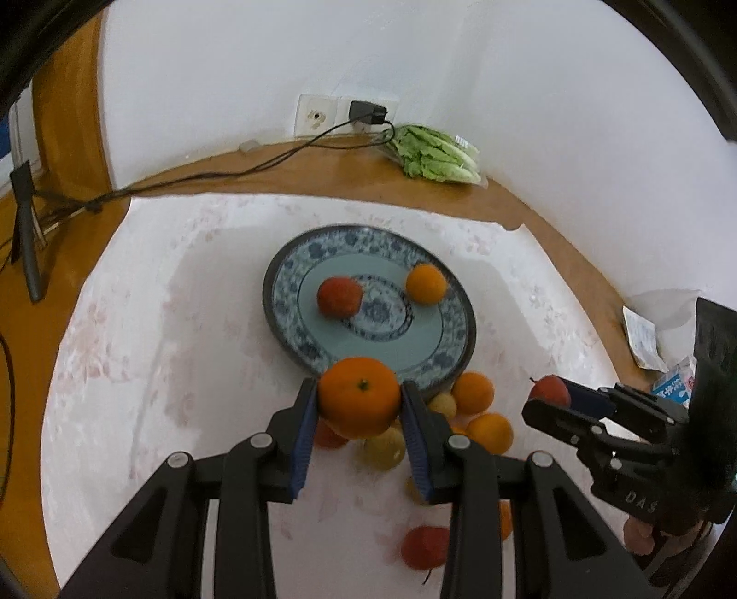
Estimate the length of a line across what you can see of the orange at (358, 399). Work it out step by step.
Actual size ≈ 3.4 cm
Endpoints: (358, 357), (358, 438)
Size in the image = 438 - 357 = 81 px
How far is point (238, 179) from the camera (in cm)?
33.0
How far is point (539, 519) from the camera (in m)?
0.044
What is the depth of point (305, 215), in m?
0.294
